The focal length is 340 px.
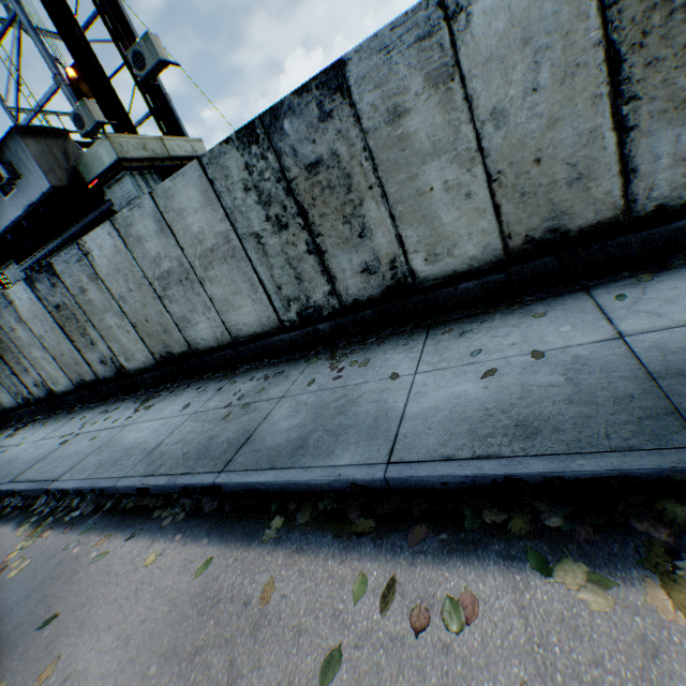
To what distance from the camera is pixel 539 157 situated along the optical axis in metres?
3.79

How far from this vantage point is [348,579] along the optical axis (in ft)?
7.26

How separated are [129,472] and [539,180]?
20.4ft

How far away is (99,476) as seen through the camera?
15.8 feet

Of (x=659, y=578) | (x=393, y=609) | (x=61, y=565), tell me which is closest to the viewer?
(x=659, y=578)

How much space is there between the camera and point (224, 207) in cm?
539

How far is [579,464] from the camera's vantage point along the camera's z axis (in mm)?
2061

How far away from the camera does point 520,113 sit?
12.1ft

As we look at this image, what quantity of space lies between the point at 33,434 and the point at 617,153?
13111 millimetres

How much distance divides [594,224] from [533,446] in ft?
9.96

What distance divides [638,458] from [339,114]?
4534 millimetres

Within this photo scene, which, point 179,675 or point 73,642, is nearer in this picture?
point 179,675

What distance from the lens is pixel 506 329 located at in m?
3.90

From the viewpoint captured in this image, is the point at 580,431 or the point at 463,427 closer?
the point at 580,431

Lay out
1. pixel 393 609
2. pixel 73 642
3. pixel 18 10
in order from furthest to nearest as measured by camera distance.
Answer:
pixel 18 10, pixel 73 642, pixel 393 609

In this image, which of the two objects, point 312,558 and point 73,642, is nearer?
point 312,558

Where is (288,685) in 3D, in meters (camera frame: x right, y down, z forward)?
(-0.29, 1.82, 1.82)

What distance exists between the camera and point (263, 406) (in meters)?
4.71

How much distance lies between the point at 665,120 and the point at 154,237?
7.08m

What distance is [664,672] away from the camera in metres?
1.35

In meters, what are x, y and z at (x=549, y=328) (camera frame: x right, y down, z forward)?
(2.14, -0.15, 3.56)

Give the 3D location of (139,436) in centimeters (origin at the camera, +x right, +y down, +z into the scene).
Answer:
(-333, 154, 562)

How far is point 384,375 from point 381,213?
2.20 meters
